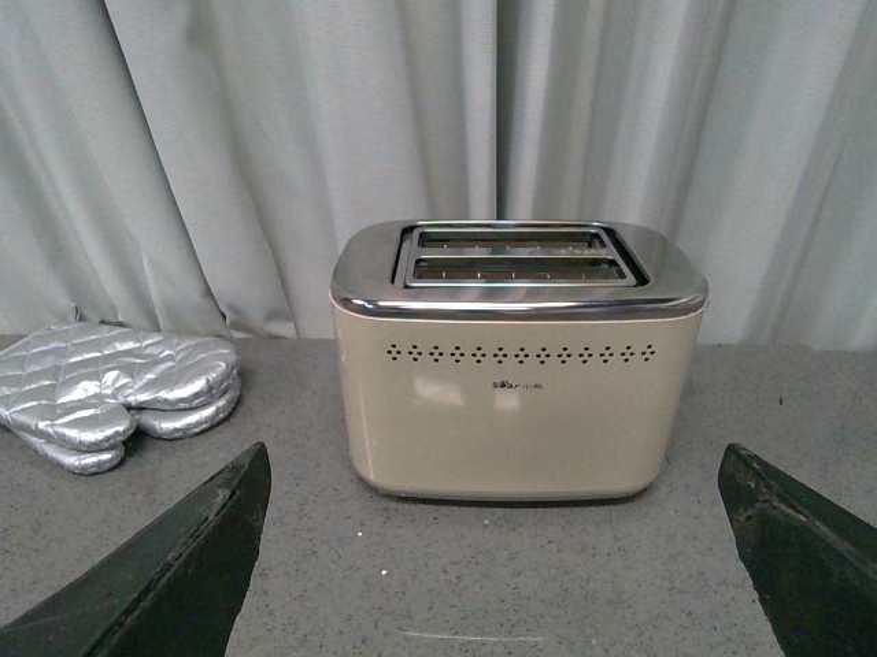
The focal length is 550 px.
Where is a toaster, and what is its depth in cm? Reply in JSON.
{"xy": [518, 364], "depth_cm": 34.3}
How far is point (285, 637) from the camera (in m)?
0.34
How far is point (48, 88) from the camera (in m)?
0.50
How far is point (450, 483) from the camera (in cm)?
40.2
